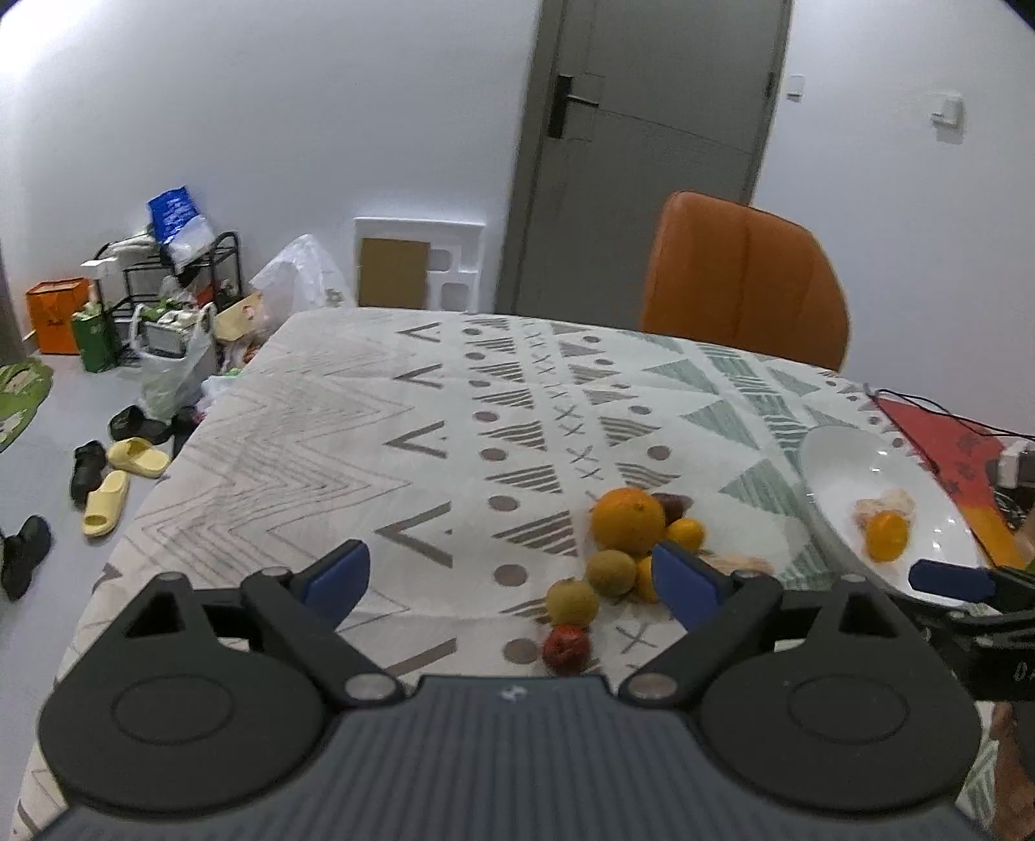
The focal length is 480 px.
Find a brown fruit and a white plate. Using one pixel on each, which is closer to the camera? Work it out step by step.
Brown fruit: pixel (609, 570), depth ≈ 24.7 cm
White plate: pixel (846, 465), depth ≈ 36.0 cm
Compare the depths: 24.7 < 36.0
Closer: brown fruit
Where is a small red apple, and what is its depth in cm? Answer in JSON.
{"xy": [566, 649], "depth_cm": 20.5}
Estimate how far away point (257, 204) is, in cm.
143.4
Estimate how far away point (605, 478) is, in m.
0.322
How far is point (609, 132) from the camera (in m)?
1.388
